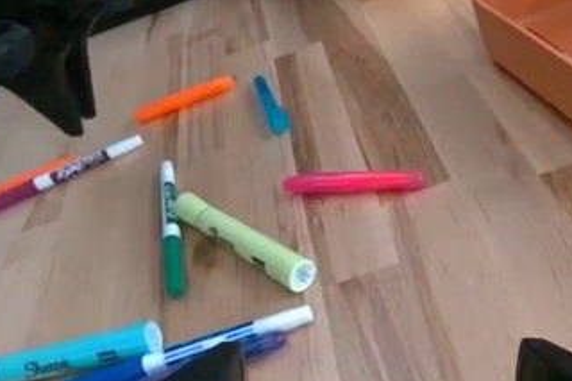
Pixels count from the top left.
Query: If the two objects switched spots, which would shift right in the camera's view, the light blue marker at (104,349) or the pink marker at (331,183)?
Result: the light blue marker
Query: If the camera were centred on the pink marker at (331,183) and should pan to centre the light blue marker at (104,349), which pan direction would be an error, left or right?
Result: right
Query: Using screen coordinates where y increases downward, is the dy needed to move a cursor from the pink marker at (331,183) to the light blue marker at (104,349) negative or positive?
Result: positive
